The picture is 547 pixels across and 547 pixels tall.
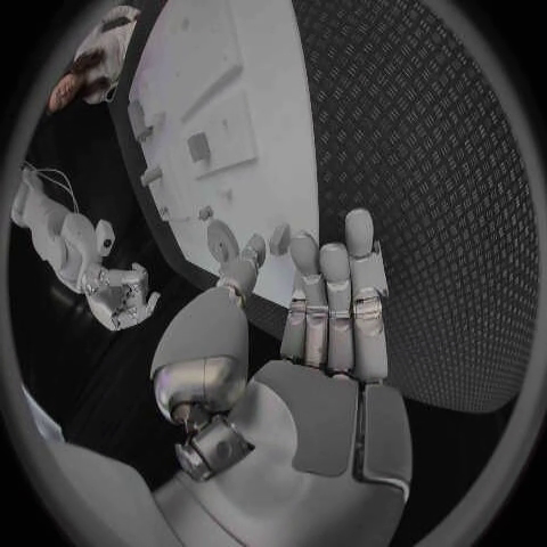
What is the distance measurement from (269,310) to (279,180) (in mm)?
193

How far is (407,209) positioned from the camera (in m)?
0.086

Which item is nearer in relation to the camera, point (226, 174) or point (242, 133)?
point (242, 133)

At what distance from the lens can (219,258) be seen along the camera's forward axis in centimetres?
22.8

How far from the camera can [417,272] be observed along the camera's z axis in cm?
10.1

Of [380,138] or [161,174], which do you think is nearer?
[380,138]

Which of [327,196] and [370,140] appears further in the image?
[327,196]

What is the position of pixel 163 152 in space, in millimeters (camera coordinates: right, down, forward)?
(-181, -155, 182)

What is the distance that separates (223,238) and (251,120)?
0.420 ft

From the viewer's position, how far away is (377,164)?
8.5cm

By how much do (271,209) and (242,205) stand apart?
4.0 centimetres

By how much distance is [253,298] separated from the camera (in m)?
0.289

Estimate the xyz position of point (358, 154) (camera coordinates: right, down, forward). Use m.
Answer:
(0.057, -0.066, 0.089)

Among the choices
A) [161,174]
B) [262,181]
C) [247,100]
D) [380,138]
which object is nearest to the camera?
[380,138]

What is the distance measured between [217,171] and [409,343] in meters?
0.279

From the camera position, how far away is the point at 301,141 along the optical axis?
10.3 centimetres

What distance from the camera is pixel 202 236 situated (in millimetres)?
270

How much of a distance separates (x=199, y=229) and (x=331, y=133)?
0.802 feet

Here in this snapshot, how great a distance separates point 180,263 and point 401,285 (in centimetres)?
60.4

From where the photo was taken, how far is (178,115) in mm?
140

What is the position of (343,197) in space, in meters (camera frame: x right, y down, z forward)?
(0.053, -0.048, 0.113)

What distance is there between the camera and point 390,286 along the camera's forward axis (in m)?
0.126

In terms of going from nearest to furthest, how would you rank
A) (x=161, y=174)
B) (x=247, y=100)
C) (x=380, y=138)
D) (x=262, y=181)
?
(x=380, y=138) < (x=247, y=100) < (x=262, y=181) < (x=161, y=174)
